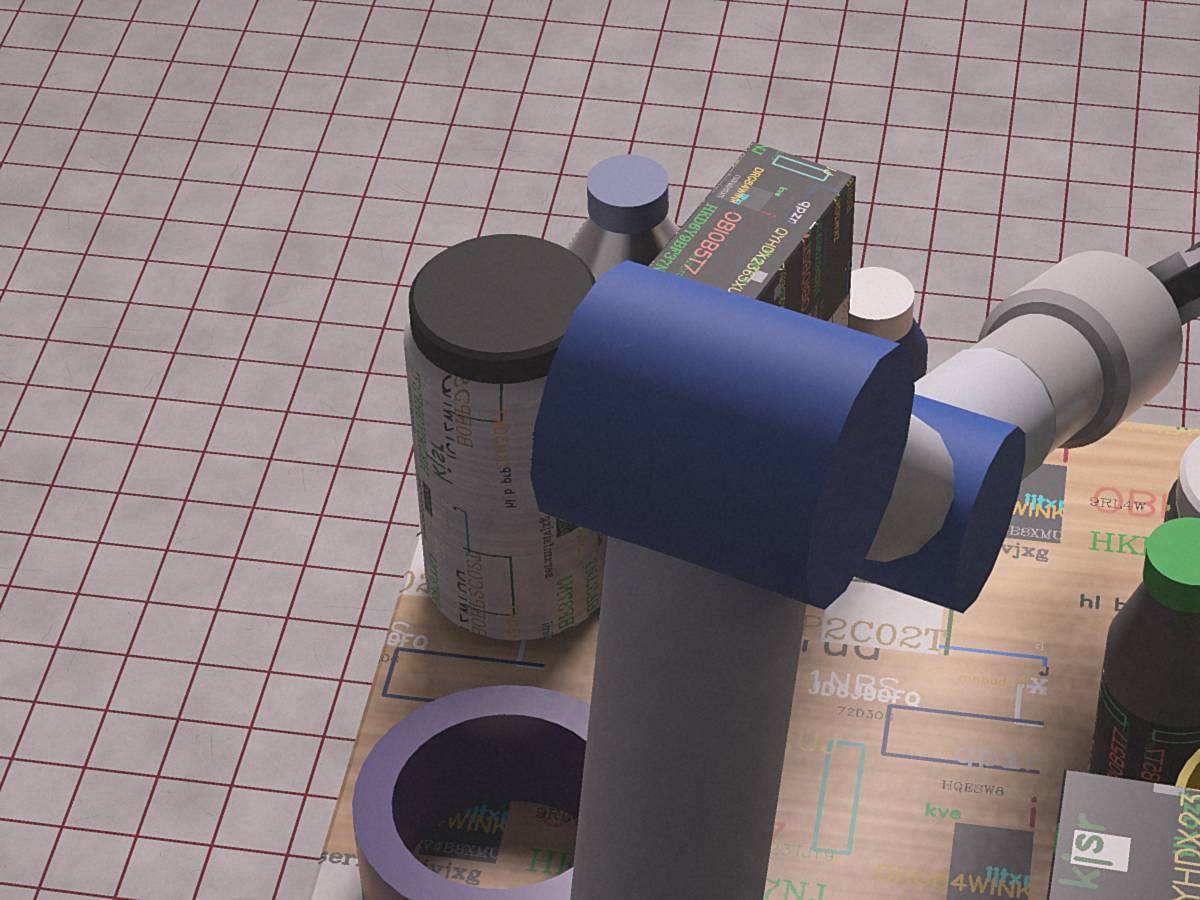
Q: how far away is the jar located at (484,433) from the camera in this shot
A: around 1.07 m
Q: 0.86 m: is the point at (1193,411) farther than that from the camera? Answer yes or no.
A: yes
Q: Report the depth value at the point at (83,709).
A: around 1.94 m
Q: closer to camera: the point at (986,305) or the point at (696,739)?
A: the point at (696,739)
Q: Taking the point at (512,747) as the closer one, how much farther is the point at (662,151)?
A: around 1.25 m
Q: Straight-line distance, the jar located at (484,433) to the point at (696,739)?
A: around 0.38 m
